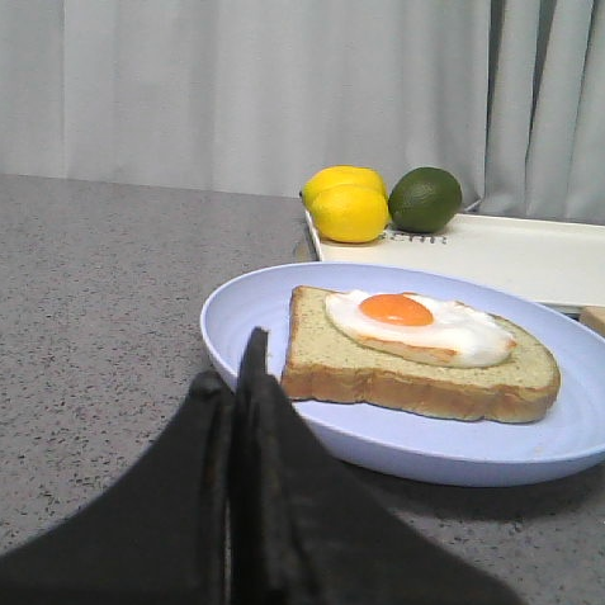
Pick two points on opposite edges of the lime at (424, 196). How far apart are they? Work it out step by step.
Actual size ≈ 6.7 cm
Opposite edges: (424, 168), (424, 232)
Apparent size = 232 − 168 = 64 px
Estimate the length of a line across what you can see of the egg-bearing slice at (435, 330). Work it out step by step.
Actual size ≈ 9.9 cm
Opposite edges: (326, 310), (514, 346)
Apparent size = √((514 − 326)² + (346 − 310)²) = 191 px
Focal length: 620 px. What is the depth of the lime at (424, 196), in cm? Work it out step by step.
Distance from the camera = focal length × actual size ÷ apparent size = 620 × 6.7 ÷ 64 = 64.9 cm
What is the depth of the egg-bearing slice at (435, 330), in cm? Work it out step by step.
Distance from the camera = focal length × actual size ÷ apparent size = 620 × 9.9 ÷ 191 = 32.1 cm
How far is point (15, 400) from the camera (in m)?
0.299
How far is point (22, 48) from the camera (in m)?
0.723
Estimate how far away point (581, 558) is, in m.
0.233
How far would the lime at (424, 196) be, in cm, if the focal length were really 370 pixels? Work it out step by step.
Distance from the camera = focal length × actual size ÷ apparent size = 370 × 6.7 ÷ 64 = 38.7 cm
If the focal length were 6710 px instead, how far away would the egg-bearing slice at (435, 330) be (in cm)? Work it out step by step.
Distance from the camera = focal length × actual size ÷ apparent size = 6710 × 9.9 ÷ 191 = 347.8 cm
